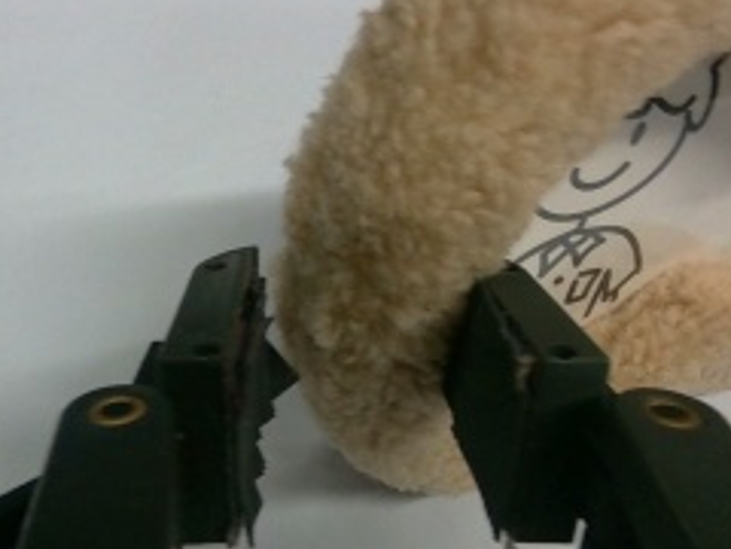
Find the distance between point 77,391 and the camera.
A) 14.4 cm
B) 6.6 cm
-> A)
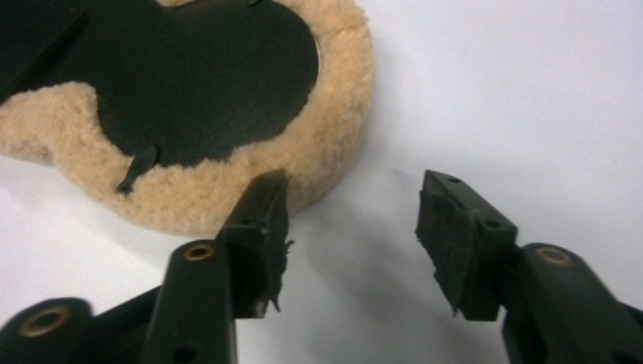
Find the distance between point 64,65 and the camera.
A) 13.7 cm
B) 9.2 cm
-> A)
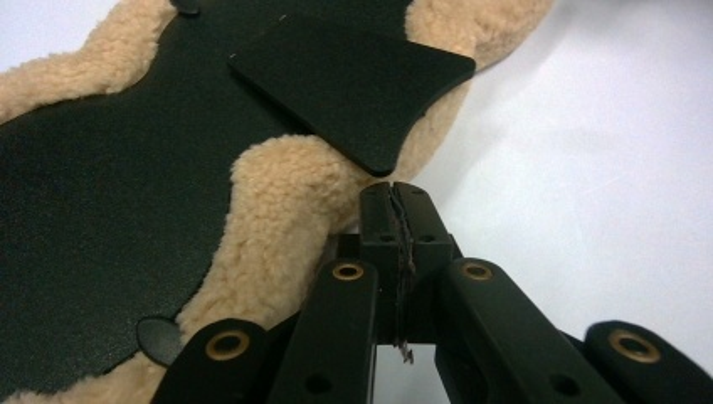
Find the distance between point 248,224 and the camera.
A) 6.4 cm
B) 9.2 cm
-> B)
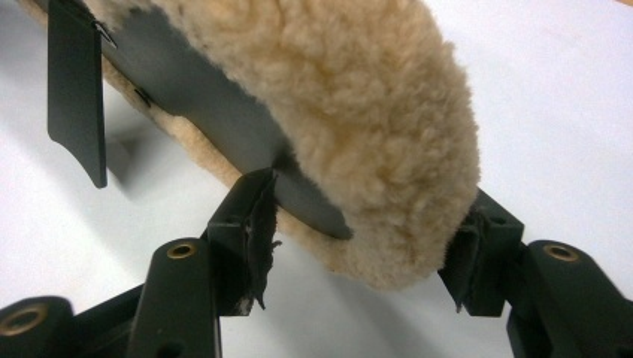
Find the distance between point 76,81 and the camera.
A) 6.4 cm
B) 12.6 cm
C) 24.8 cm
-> B)
